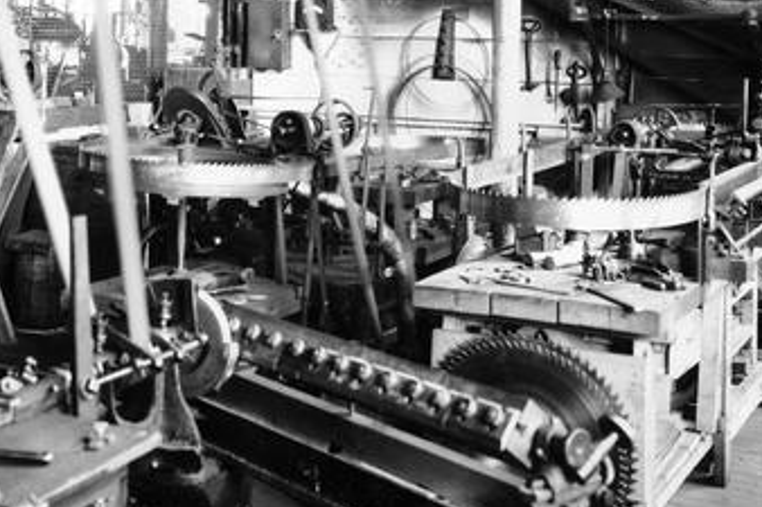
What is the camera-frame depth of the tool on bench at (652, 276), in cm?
399.9
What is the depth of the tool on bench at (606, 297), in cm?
375.0
